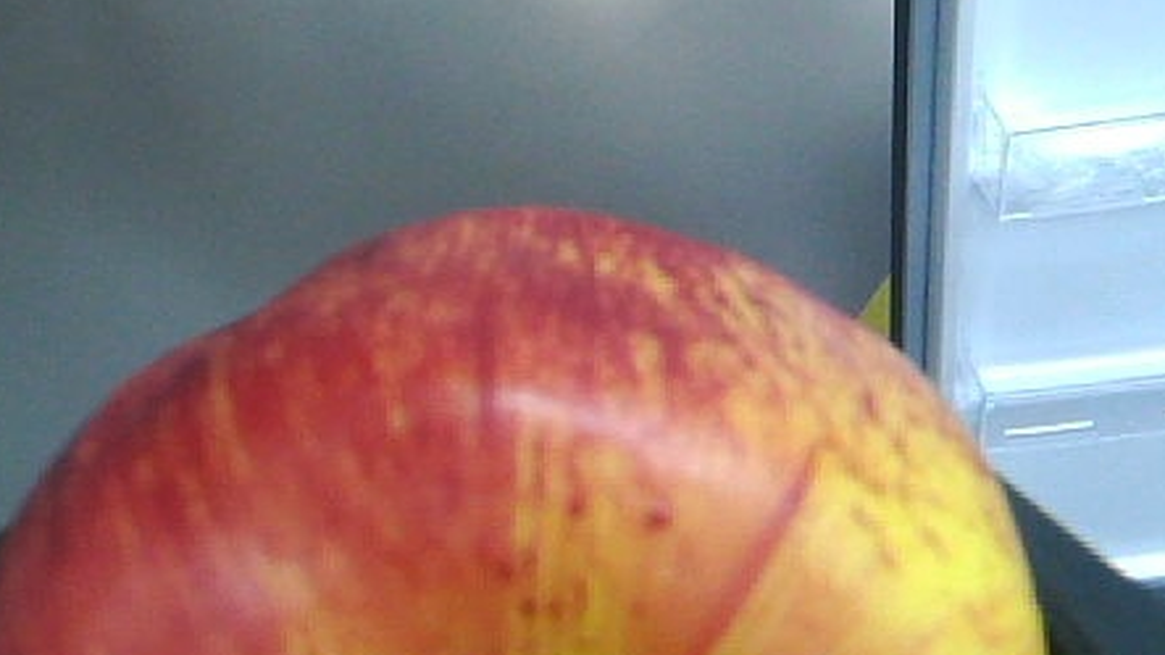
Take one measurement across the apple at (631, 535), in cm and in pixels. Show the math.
Real size ≈ 6.3 cm
Edge pixels: (6, 535), (1013, 535)
Apparent size = 1013 − 6 = 1007 px
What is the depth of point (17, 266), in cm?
226.7
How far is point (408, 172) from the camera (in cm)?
228.5
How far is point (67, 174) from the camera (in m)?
2.457
